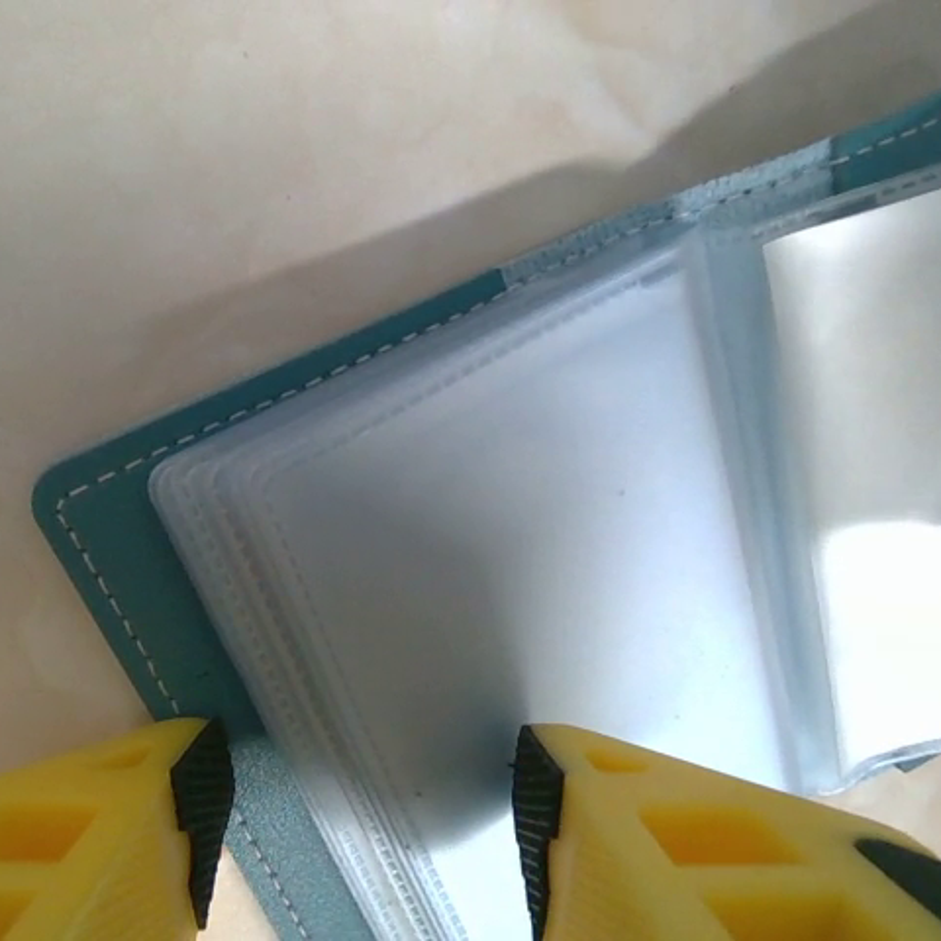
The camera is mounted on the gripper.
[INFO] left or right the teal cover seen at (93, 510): left
